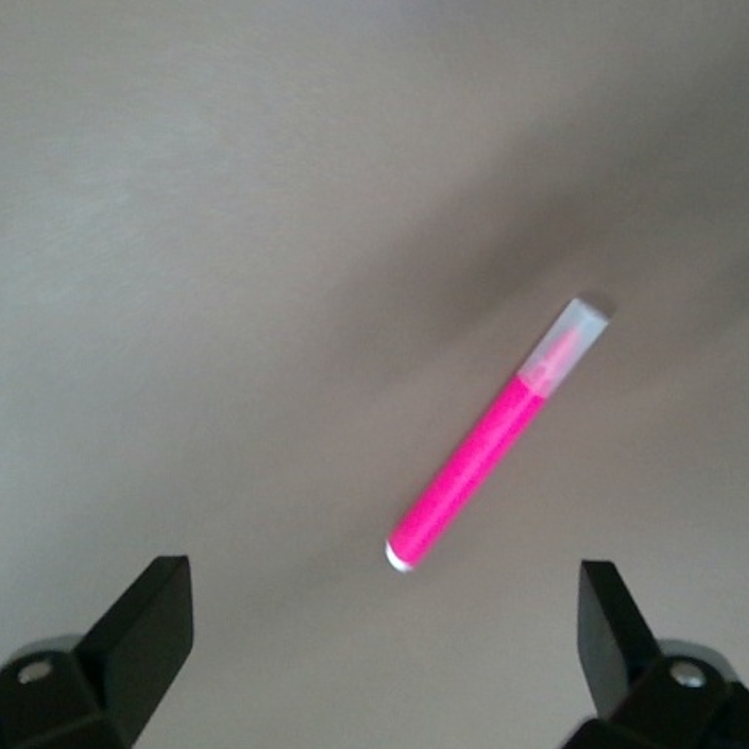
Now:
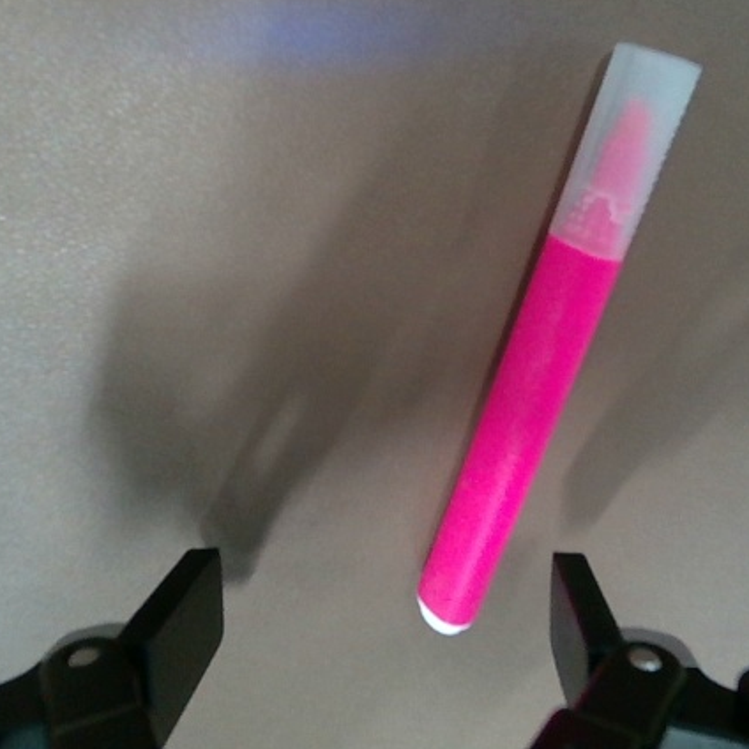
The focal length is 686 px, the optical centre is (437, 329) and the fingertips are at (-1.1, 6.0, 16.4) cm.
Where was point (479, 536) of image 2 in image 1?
[435, 514]
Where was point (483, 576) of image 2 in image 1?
[436, 538]
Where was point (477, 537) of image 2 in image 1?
[433, 515]
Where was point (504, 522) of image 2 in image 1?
[453, 509]
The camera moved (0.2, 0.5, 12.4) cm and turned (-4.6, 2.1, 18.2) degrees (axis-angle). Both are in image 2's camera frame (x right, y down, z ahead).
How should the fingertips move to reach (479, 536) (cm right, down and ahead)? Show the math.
In image 1: (435, 514)
Lens distortion: small
With the camera's turn undone = (435, 514) rotated by (4.6, -2.1, -18.2) degrees = (459, 452)
Shift in y = 452 - 536 = -84 px
Pixels from centre = 452 - 329 = 123 px
Depth = (focal length · move down - pixels from centre · move ahead) / shift = (686 · 0.5 - 123 · 12.4) / (-84) = (343 - 1525.2) / (-84) = -1182.2 / (-84) = 14.1 cm
Right of the camera = (x - centre x) · depth / focal length = (479 - 437) · 14.1 / 686 = 0.9 cm
Down from the camera = (y - centre y) · depth / focal length = (536 - 329) · 14.1 / 686 = 4.3 cm
Offset = (right, down, depth) - fingertips = (0.9, 4.3, 14.1) - (-1.1, 6.0, 16.4) = (2.0, -1.7, -2.3) cm
If I closed now, would that point be between the fingertips? no
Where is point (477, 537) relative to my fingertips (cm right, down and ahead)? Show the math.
In image 1: (433, 515)
Lens distortion: small
With the camera's turn undone = (433, 515) rotated by (4.6, -2.1, -18.2) degrees = (457, 454)
Shift in y = 454 - 537 = -83 px
Pixels from centre = 454 - 329 = 125 px
Depth = (focal length · move down - pixels from centre · move ahead) / shift = (686 · 0.5 - 125 · 12.4) / (-83) = (343 - 1550) / (-83) = -1207 / (-83) = 14.5 cm
Right of the camera = (x - centre x) · depth / focal length = (477 - 437) · 14.5 / 686 = 0.8 cm
Down from the camera = (y - centre y) · depth / focal length = (537 - 329) · 14.5 / 686 = 4.4 cm
Offset = (right, down, depth) - fingertips = (0.8, 4.4, 14.5) - (-1.1, 6.0, 16.4) = (1.9, -1.6, -1.9) cm
If I closed now, would that point be between the fingertips? maybe
